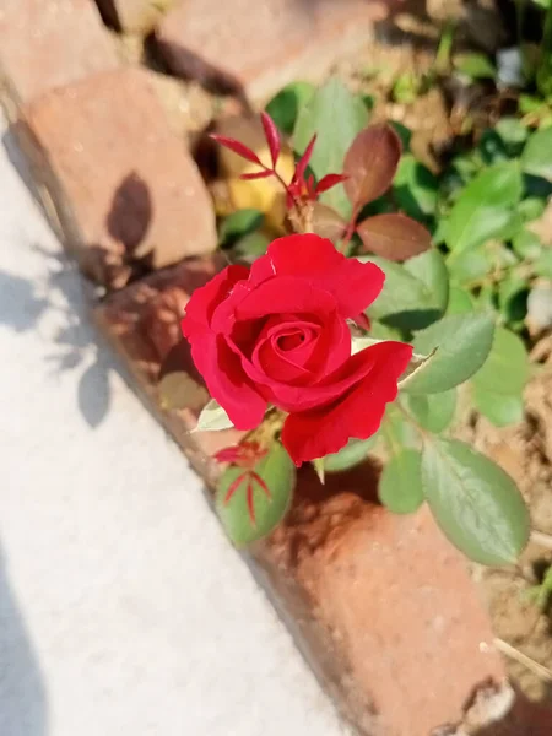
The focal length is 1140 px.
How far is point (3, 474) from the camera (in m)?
0.49
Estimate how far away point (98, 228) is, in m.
0.47
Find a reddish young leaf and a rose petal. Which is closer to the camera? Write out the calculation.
Reddish young leaf: at (371, 163), depth ≈ 41.5 cm
Rose petal: at (322, 270), depth ≈ 32.5 cm
Compare the depths: 32.5 < 41.5
Closer: rose petal
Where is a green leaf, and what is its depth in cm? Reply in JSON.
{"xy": [330, 135], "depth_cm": 44.5}
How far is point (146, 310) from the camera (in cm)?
46.5
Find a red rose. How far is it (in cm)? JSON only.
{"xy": [295, 345], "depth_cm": 31.9}
